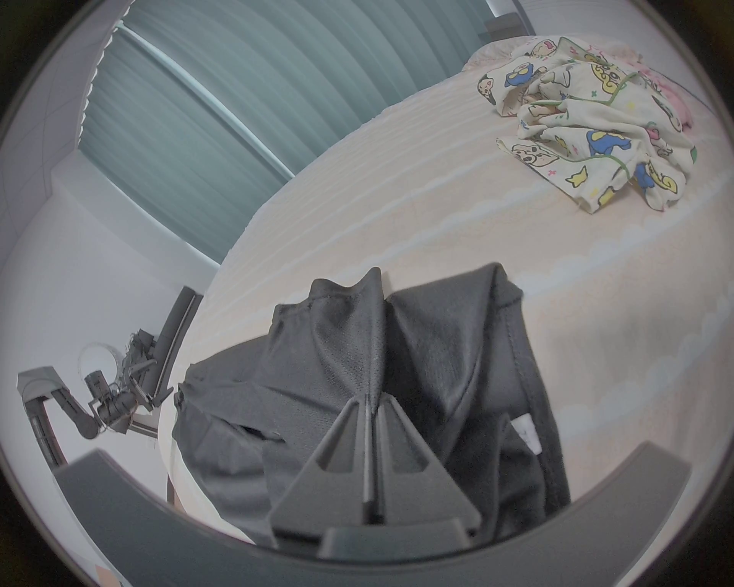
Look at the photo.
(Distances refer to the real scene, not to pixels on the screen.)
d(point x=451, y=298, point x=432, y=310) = 12 mm
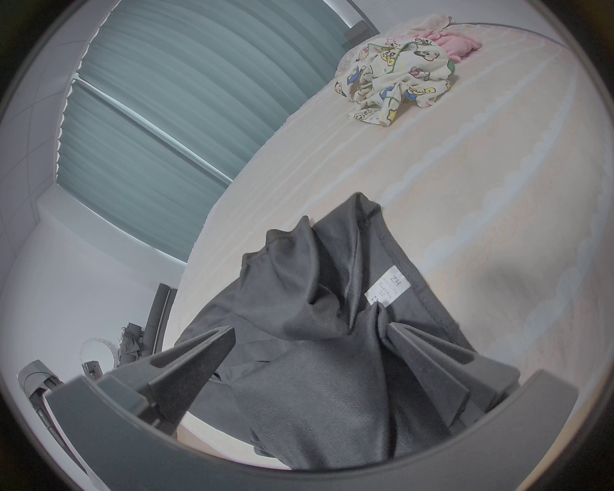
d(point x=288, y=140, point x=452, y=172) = 594 mm
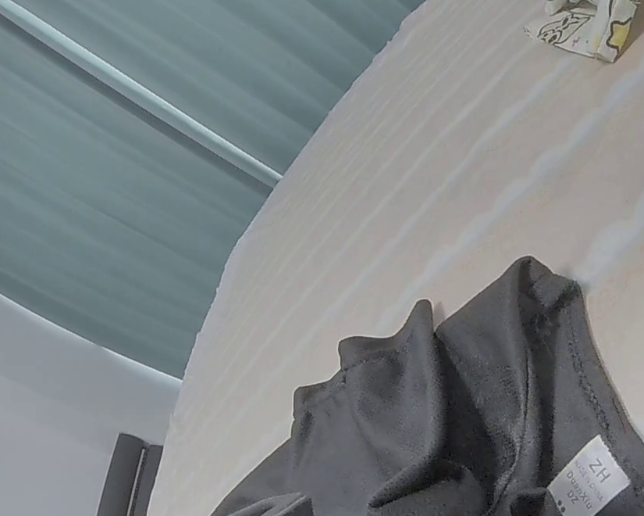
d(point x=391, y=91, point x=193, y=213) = 1484 mm
